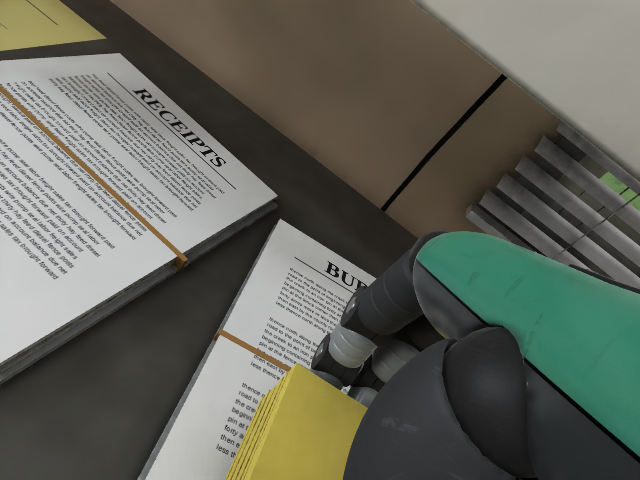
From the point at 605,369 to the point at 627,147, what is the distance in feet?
0.314

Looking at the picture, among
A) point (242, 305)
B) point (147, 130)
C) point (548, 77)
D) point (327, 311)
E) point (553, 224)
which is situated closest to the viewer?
point (548, 77)

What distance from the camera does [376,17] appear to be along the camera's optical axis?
1.616 feet

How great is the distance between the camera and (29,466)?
201 millimetres

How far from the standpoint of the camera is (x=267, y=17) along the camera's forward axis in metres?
0.532

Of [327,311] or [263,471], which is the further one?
[327,311]

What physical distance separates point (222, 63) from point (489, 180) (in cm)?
37.1

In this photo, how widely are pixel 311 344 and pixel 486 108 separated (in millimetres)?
346

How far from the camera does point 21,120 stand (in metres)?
0.312

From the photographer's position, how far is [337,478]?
0.582ft

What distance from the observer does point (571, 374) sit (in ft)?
0.245

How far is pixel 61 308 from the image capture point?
9.47 inches

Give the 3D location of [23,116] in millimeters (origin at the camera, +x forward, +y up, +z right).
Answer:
(315, 88, -211)

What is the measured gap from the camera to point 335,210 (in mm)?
477

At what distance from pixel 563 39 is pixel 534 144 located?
0.413 metres

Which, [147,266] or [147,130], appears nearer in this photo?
[147,266]

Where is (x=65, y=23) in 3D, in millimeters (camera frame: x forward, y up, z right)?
(440, 215, -253)

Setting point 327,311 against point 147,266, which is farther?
point 327,311

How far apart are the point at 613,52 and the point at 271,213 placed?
0.317 metres

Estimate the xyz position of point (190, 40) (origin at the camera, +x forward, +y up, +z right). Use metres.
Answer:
(0.579, 0.261, -0.169)

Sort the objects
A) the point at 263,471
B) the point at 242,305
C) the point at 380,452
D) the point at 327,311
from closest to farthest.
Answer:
the point at 380,452 → the point at 263,471 → the point at 242,305 → the point at 327,311

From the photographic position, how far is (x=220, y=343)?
28.1 centimetres

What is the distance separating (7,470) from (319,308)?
0.692 feet
